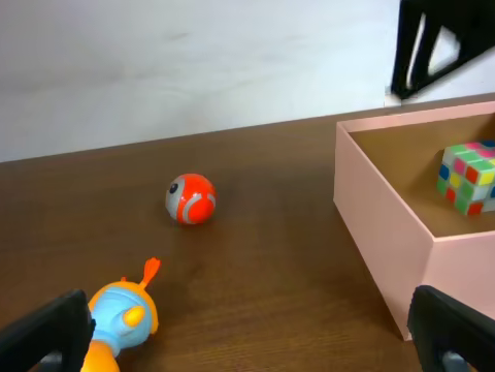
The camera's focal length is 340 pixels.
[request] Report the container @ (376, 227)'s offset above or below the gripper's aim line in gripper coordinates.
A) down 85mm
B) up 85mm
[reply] A)
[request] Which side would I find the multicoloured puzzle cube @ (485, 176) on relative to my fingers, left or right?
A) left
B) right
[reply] B)
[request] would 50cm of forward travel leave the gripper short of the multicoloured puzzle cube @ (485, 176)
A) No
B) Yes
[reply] A)
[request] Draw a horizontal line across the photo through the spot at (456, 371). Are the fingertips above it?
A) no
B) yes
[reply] B)
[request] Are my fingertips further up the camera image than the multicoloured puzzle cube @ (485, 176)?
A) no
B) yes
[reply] A)
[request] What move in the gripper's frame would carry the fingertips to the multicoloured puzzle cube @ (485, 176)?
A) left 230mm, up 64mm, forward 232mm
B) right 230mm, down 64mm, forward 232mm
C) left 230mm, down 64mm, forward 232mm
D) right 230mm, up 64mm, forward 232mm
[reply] B)
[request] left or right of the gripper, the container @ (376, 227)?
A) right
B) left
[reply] A)
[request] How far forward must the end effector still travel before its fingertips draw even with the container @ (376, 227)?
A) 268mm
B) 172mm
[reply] B)
